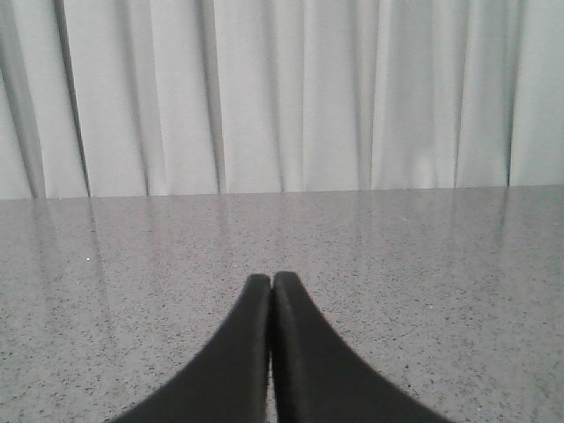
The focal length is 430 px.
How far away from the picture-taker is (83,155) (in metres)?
0.79

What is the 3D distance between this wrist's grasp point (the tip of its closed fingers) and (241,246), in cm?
43.5

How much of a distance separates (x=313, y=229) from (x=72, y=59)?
48.8 cm

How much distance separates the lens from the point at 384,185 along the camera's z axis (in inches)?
30.34

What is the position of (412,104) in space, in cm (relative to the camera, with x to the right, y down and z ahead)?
(24.2, -14.9, 74.2)

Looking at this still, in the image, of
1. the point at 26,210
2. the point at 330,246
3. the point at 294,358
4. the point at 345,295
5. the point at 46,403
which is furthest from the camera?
the point at 26,210

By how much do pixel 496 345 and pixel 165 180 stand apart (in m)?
0.61

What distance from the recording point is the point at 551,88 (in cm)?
71.2

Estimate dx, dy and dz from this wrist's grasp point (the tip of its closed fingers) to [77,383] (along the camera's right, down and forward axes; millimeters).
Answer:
(-140, 109, 197)

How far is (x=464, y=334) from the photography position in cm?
35.1

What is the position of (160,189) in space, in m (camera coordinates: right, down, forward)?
(-0.204, -0.005, 0.803)

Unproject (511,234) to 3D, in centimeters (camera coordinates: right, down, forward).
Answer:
(30.1, 5.4, 54.6)

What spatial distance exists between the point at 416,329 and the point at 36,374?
0.984ft

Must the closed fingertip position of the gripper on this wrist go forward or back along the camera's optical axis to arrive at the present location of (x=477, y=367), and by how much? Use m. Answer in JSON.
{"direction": "forward", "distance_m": 0.192}

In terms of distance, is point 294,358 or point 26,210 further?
point 26,210

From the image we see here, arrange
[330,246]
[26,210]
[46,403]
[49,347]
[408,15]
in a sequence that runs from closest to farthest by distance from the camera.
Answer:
1. [46,403]
2. [49,347]
3. [330,246]
4. [408,15]
5. [26,210]

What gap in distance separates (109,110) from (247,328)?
2.435 feet

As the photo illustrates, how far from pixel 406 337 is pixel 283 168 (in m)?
0.47

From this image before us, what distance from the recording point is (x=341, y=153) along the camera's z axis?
0.76 m

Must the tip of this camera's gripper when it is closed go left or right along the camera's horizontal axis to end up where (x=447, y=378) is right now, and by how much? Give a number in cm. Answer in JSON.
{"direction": "right", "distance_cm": 12.2}

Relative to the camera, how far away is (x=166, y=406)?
60 mm

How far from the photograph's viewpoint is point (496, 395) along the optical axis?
0.935 ft

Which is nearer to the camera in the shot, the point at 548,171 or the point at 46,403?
the point at 46,403

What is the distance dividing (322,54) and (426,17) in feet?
0.59

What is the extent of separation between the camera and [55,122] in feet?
2.50

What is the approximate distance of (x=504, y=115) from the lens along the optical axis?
739 millimetres

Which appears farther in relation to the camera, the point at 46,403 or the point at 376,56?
the point at 376,56
